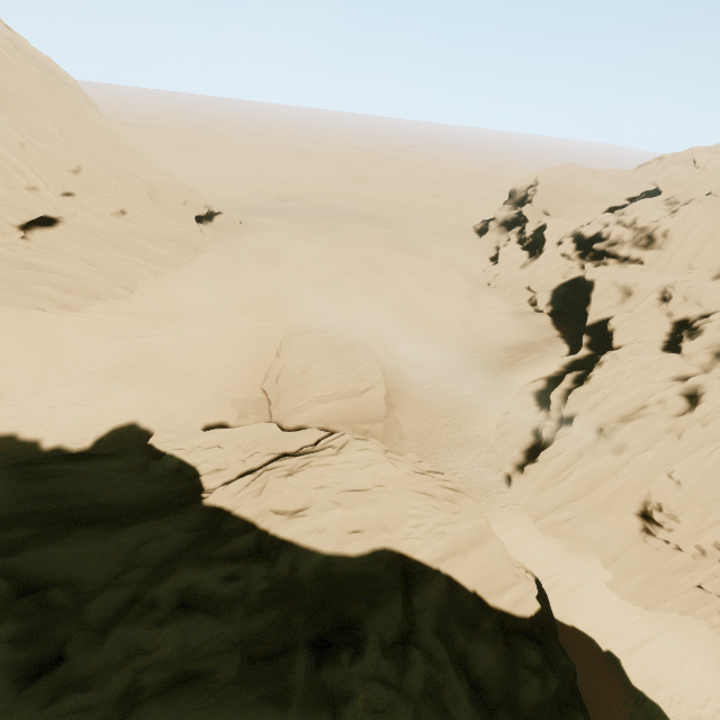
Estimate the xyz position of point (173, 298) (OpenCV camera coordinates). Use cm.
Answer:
(-1624, -535, 3141)

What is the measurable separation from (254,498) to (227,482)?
2.37 metres

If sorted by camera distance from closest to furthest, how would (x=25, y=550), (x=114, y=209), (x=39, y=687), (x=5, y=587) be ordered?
(x=39, y=687) → (x=5, y=587) → (x=25, y=550) → (x=114, y=209)

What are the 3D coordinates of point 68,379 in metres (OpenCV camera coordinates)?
(-20.36, 1.37, 25.11)

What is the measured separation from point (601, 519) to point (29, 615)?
26.7 m

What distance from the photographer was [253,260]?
123 feet

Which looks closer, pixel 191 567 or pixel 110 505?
pixel 191 567

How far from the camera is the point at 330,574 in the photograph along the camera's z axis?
367 inches

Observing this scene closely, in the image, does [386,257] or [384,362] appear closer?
[384,362]

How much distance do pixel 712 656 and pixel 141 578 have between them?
2960cm

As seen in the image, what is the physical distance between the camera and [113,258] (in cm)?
3045

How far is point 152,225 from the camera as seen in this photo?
34625 mm

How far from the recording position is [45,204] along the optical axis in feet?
90.3

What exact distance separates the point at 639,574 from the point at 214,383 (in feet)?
98.1

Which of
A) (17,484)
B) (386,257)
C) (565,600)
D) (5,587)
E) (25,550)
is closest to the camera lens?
(5,587)

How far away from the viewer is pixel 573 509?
73.7 ft

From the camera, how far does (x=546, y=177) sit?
63625 mm

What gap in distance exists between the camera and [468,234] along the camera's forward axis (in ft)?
256

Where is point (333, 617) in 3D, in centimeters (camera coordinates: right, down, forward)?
(-68, 659, 923)

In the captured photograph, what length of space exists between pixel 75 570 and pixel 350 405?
1701 cm

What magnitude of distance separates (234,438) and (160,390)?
13.7 meters

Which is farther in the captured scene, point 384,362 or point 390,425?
point 384,362

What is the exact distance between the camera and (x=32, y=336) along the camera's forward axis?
2552cm
